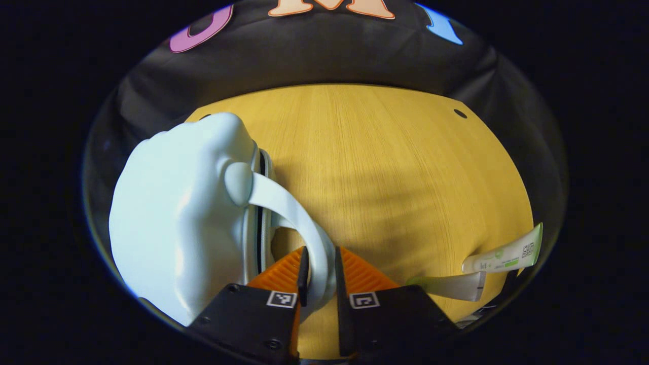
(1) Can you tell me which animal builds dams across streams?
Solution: The beaver
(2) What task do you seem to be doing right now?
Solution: Gripping a handle
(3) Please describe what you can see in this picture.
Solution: Your gripper's black and orange jaws are around the curved handle of a pale blue case-like object on a light wooden surface, with white and green tubes to the right and colourful letters on a dark backdrop behind.
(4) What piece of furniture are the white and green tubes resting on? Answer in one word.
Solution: Table
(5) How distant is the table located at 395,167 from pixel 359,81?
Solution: ~39.2 centimetres
